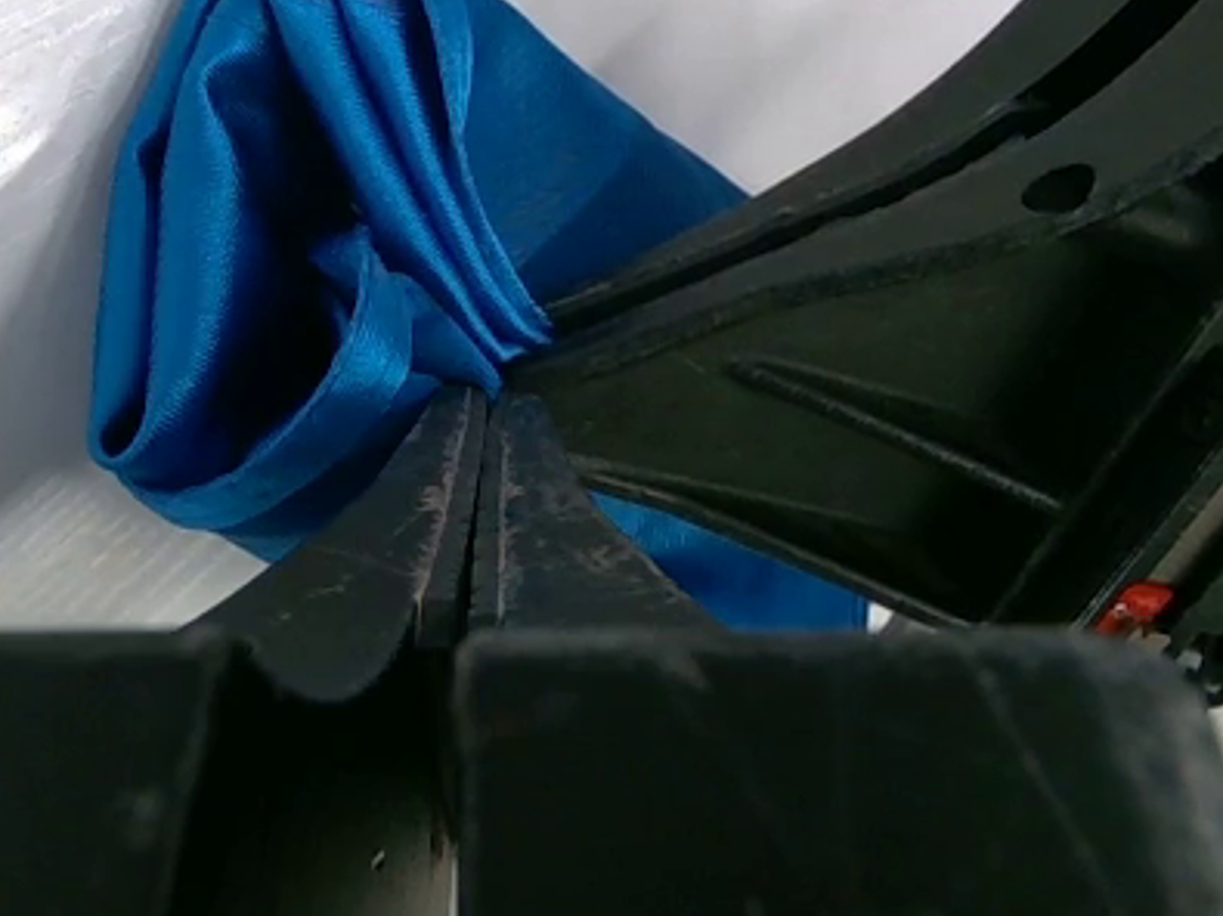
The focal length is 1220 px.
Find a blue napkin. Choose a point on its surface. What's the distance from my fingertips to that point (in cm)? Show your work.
Where the fingertips would meet: pixel (490, 412), depth ≈ 14.9 cm
Blue napkin: pixel (366, 168), depth ≈ 14.7 cm
Ahead = object depth - fingertip depth = 14.7 - 14.9 = -0.2 cm
Right of the fingertips ≈ -1.5 cm
Down from the fingertips ≈ -3.0 cm
Total distance = √(ahead² + right² + down²) = √((-0.2)² + (-1.5)² + (-3.0)²) = 3.4 cm
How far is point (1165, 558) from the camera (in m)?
0.159
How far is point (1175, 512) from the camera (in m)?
0.153
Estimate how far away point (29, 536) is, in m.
0.154
